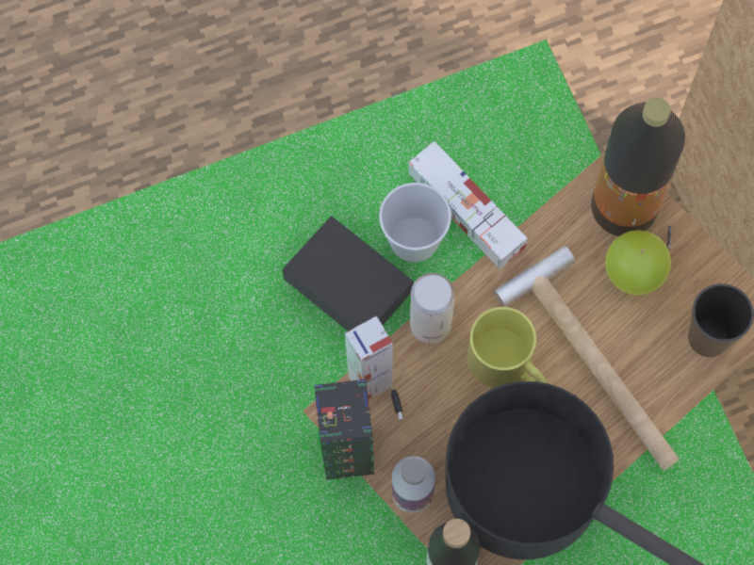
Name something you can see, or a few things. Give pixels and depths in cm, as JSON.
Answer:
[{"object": "hammer", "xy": [585, 347], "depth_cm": 229.5}, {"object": "mug", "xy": [502, 347], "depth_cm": 231.8}]

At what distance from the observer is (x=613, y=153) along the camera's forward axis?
217.1 cm

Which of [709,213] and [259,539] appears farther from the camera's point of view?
[709,213]

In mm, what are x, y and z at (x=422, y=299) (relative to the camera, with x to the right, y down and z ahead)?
(55, 21, 2202)

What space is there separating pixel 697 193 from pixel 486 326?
88.2 cm

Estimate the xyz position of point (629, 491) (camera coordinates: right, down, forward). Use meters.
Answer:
(0.314, 0.260, 2.264)

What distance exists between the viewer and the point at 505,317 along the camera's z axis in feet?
7.478

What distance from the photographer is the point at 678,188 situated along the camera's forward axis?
10.369ft

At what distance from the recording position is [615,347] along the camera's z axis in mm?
2321

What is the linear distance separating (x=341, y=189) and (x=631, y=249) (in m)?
0.391

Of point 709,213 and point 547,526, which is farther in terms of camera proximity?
point 709,213

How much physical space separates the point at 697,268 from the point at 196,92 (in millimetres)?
1194

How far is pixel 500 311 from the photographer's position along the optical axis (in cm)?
225.5

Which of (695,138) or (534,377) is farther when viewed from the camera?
(695,138)

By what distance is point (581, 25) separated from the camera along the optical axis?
10.735ft

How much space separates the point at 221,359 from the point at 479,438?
1.126 feet

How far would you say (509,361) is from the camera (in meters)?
2.312

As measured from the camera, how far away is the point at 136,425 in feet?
7.530
